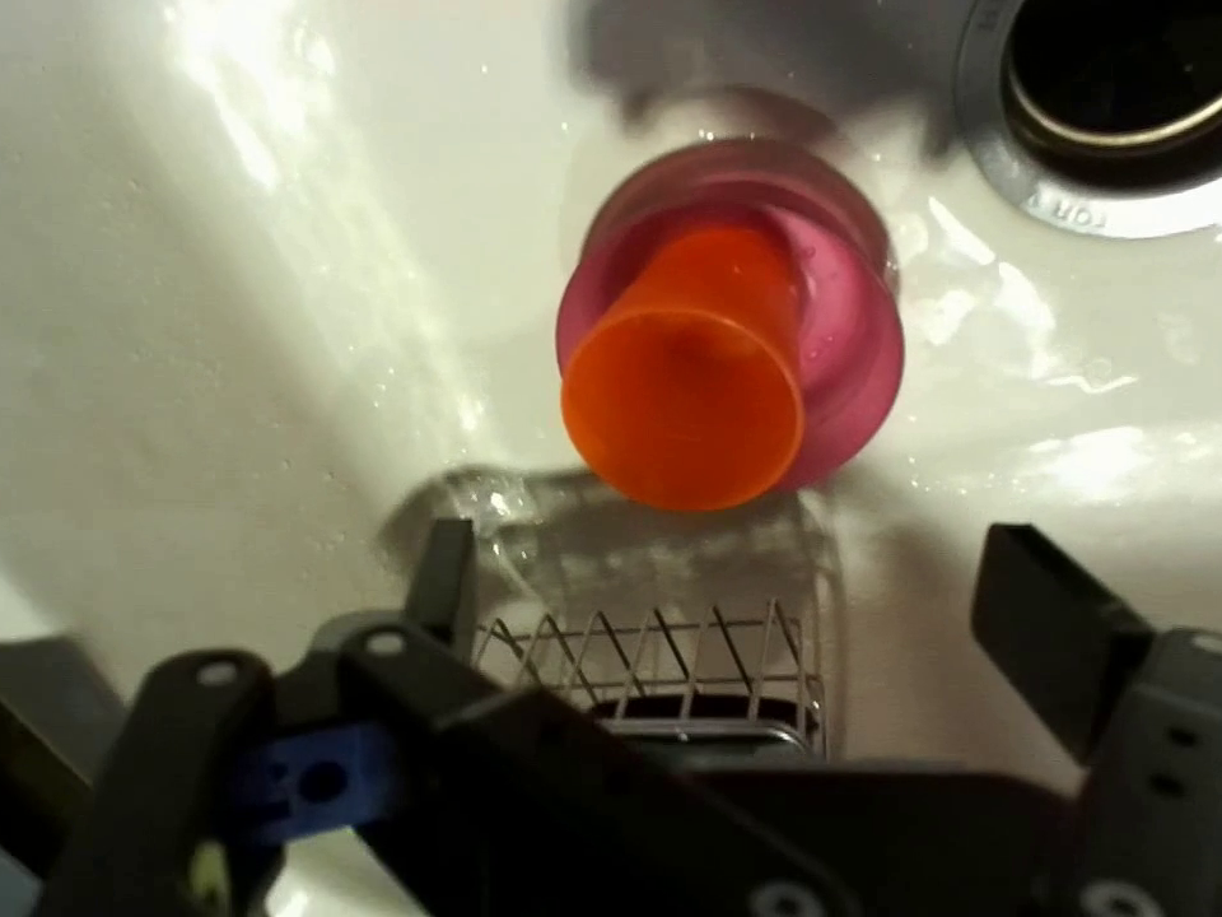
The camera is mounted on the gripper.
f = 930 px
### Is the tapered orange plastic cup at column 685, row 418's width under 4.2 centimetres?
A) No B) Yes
A)

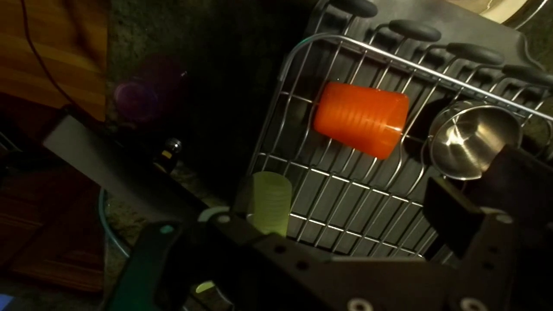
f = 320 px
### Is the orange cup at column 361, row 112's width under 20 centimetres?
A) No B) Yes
B)

